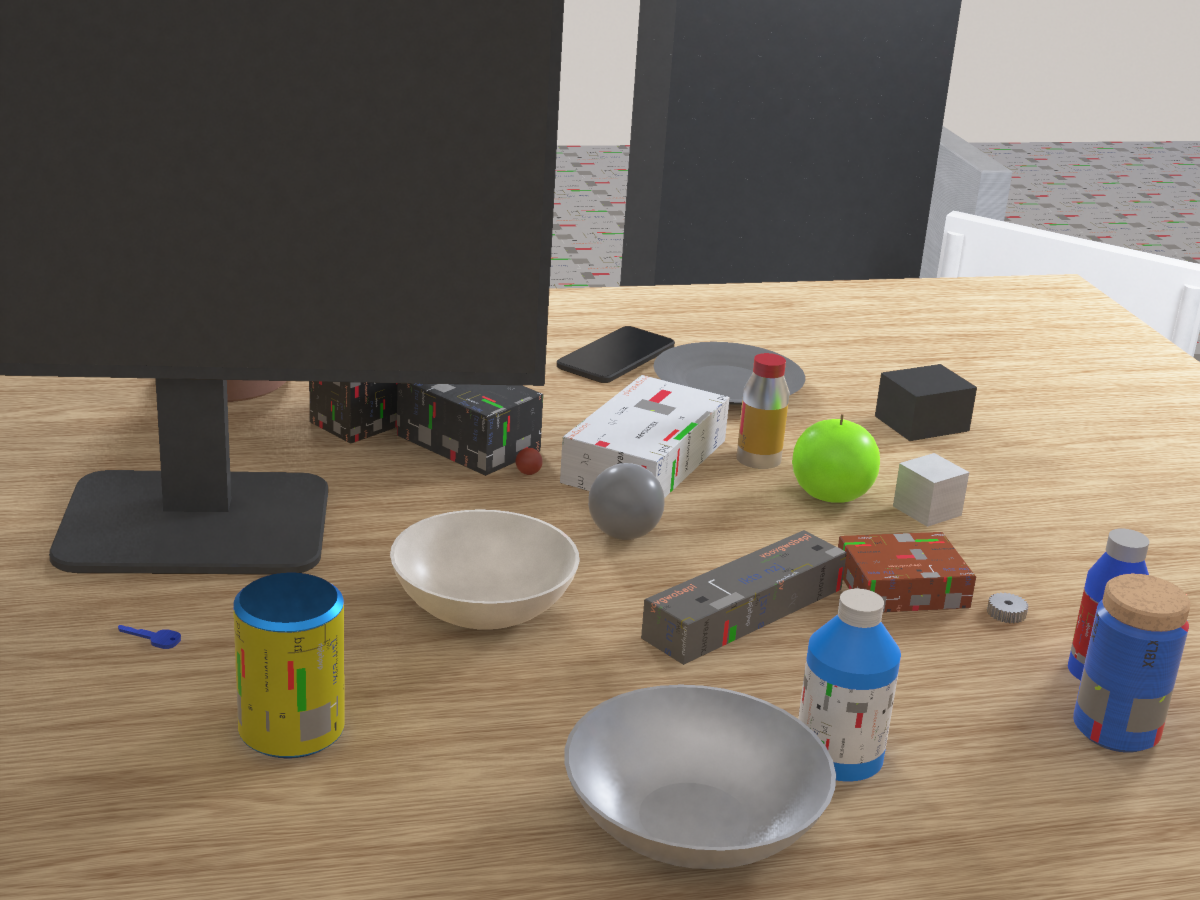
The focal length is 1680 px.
Depth of the cube at (930,489) from the viewer?
a: 1.52 m
b: 2.95 m

a

From where the camera is, is the box at (471,422) the more distant one compared to the bowl at (699,774)?
a: No
b: Yes

b

Could you estimate how far the spot at pixel (758,411) is from the camera?
a: 1.59 m
b: 2.50 m

a

Compared with the phone at (615,354), is the spot at pixel (130,477) farther from the camera?
a: Yes
b: No

b

For this image, determine the depth of the spot at pixel (70,704).
a: 1.21 m
b: 0.57 m

a

The cube at (930,489) is how far from the box at (471,422)?
a: 0.42 m
b: 0.29 m

a

Estimate how far from the lens the spot at pixel (224,741) is.
a: 1.18 m
b: 2.07 m

a

does the spot at pixel (804,356) sit further than 3 m away from the lens
a: Yes
b: No

b

